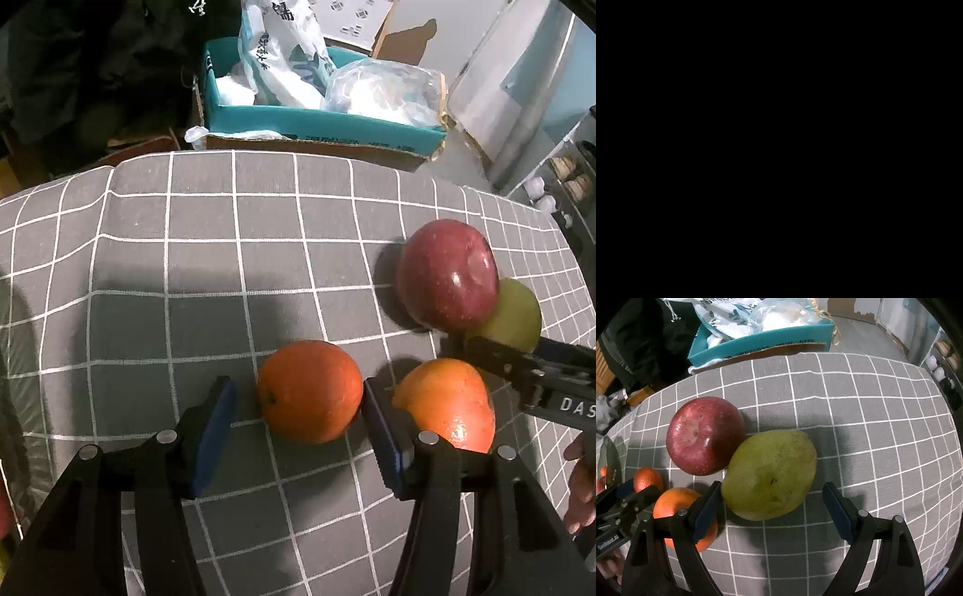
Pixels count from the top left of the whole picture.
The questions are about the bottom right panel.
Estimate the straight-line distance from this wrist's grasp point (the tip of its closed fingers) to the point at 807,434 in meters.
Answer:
0.06

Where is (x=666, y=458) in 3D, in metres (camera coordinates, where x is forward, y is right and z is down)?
(0.151, -0.145, 0.016)

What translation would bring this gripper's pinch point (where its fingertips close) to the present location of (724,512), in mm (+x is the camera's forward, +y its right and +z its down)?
(1, -53, 33)

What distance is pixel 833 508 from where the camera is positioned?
8.7 cm

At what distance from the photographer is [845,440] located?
133 mm

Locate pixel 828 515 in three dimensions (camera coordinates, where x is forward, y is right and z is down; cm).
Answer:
(11.8, 5.3, 6.6)

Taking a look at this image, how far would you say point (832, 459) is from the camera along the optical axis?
131 millimetres

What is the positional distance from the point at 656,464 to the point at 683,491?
0.10 metres

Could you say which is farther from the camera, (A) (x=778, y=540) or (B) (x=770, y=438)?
(A) (x=778, y=540)

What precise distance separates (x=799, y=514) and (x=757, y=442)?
0.08 metres

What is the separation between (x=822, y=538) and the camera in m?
0.11

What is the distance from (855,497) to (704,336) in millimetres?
516

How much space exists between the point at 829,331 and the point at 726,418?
31.3 centimetres

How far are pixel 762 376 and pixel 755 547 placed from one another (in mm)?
184

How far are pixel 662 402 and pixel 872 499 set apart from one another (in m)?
0.31

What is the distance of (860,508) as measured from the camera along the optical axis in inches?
4.44

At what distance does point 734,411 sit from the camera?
0.354 feet

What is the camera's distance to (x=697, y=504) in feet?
0.25

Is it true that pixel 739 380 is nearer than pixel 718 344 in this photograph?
Yes

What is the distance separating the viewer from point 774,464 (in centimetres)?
7.8

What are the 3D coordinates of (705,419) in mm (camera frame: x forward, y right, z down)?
(91, -49, -19)

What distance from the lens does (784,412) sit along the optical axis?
0.15 metres

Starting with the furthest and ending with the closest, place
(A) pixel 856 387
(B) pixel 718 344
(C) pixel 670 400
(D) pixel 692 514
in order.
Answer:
(B) pixel 718 344 → (C) pixel 670 400 → (A) pixel 856 387 → (D) pixel 692 514

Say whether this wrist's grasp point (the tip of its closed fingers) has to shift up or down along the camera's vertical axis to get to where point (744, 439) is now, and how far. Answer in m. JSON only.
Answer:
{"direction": "up", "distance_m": 0.042}

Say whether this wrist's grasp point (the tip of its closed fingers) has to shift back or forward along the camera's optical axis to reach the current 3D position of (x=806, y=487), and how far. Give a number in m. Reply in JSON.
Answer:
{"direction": "back", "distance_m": 0.041}

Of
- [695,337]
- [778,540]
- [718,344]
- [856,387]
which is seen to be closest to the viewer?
[778,540]

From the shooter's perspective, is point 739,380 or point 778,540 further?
point 739,380
